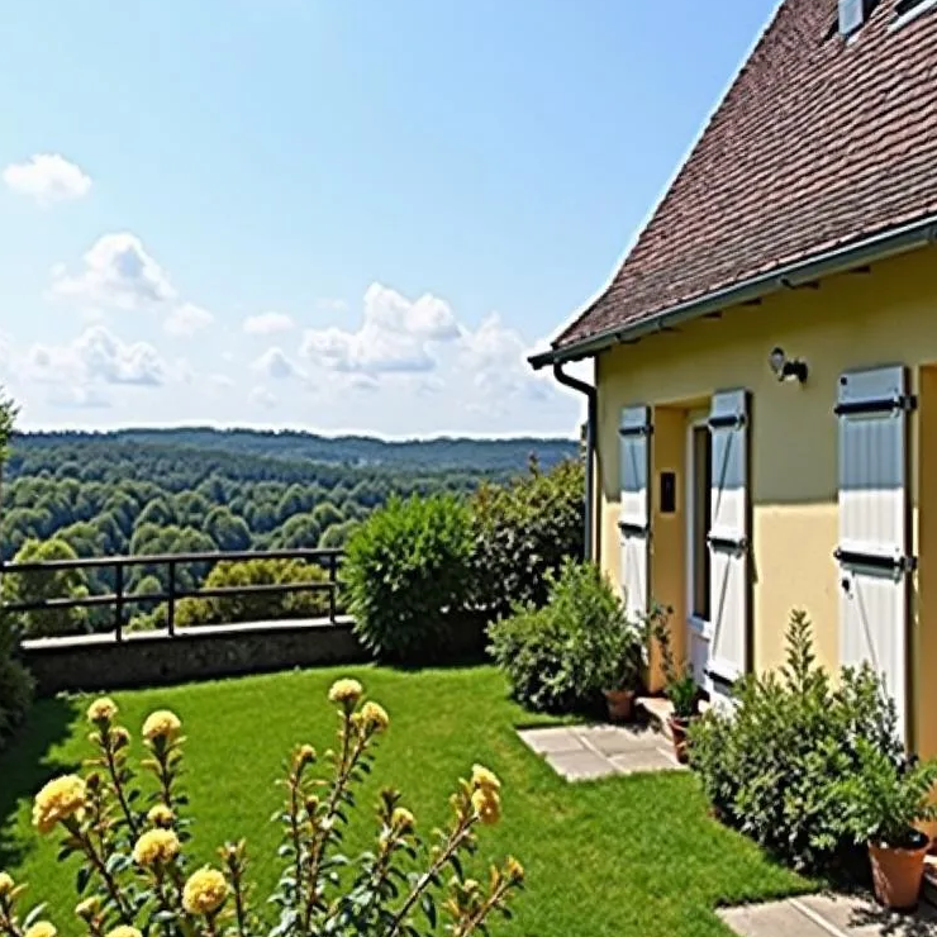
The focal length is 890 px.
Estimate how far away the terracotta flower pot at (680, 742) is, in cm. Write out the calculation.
Edge pixels: (680, 716), (678, 762)
Actual size ≈ 30.9 cm
Apparent size = √((680 − 678)² + (762 − 716)²) = 46 px
Depth = focal length × actual size ÷ apparent size = 890 × 30.9 ÷ 46 = 597.8 cm
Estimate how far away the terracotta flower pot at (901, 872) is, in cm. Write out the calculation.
Edge pixels: (911, 838), (911, 911)
Actual size ≈ 31.5 cm
Apparent size = 911 − 838 = 73 px
Depth = focal length × actual size ÷ apparent size = 890 × 31.5 ÷ 73 = 384.0 cm
